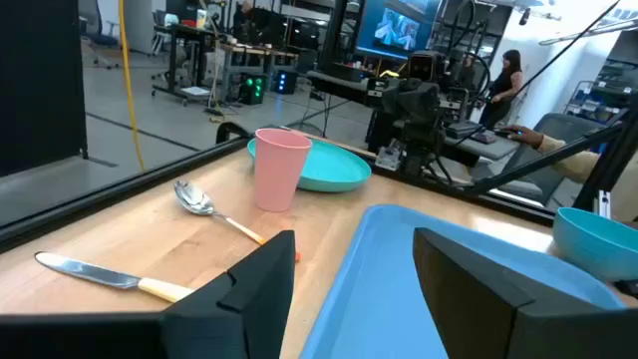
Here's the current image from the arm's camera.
### Along whichever side is longest, how long is the cup seen at (275, 184)?
Probably 125 millimeters.

### Checking: how far is the cup seen at (275, 184) from my camera right now?
Estimated at 463 millimeters.

### Hey, how wide's the cup seen at (275, 184)?
About 66 millimeters.

